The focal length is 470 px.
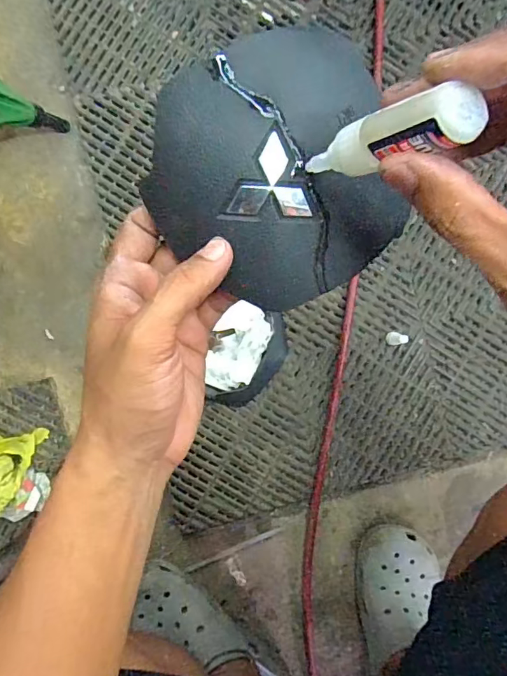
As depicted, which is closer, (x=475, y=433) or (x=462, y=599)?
(x=462, y=599)

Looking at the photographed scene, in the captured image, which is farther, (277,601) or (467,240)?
(277,601)

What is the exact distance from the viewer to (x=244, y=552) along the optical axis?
664 millimetres

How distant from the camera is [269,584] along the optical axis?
67.0 centimetres

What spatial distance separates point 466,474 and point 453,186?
0.634 metres

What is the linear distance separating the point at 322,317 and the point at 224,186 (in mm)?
441

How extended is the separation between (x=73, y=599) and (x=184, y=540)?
0.446 meters

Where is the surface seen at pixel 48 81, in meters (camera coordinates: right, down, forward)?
(-0.278, -0.347, 0.643)

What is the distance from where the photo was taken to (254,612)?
664 mm

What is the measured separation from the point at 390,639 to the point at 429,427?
0.937 feet

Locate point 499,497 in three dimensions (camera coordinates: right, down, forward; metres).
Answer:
(0.227, 0.147, 0.426)

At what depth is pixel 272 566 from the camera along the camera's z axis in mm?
672

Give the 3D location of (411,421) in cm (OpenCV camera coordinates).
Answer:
(23.0, 12.1, 67.4)

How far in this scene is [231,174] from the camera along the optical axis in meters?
0.235

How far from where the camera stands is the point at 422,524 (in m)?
0.687

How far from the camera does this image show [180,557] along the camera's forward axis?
0.644 metres

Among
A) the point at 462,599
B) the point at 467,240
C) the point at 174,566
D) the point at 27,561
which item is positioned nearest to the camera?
the point at 467,240

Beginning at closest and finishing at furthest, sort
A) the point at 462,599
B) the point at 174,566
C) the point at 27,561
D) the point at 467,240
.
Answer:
the point at 467,240, the point at 27,561, the point at 462,599, the point at 174,566

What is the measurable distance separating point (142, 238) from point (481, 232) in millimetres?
173

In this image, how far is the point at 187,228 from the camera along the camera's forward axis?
24.7 cm

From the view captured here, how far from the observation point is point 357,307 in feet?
2.191

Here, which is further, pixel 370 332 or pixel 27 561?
pixel 370 332

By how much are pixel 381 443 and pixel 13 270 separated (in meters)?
0.571
